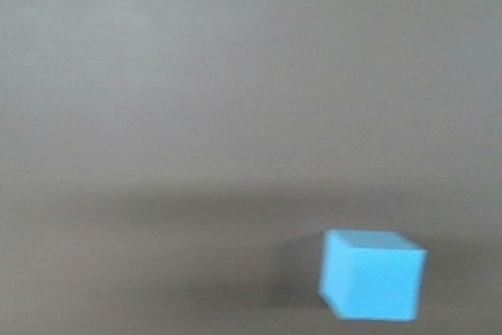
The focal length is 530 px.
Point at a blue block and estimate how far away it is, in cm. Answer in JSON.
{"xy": [371, 270], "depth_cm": 41.6}
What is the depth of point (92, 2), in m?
0.421
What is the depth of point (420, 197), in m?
0.467
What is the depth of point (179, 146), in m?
0.451
